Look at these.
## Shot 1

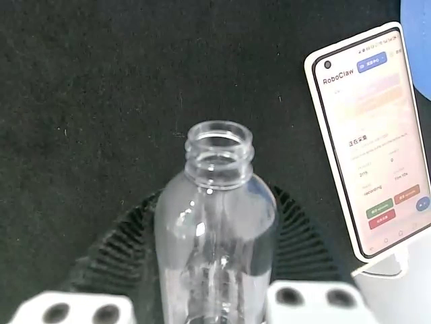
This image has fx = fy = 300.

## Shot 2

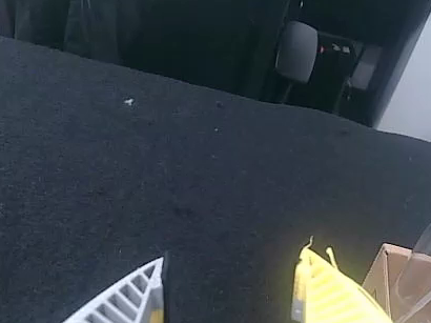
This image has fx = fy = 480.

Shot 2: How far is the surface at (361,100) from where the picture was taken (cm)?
About 187.5 centimetres
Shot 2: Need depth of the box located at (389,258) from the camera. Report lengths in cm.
About 21.6 centimetres
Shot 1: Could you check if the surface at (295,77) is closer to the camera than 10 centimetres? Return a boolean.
False
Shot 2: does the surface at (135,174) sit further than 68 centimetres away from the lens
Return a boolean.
False
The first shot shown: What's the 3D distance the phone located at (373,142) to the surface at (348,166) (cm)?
About 2.4 centimetres
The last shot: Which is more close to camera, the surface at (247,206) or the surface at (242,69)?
The surface at (247,206)
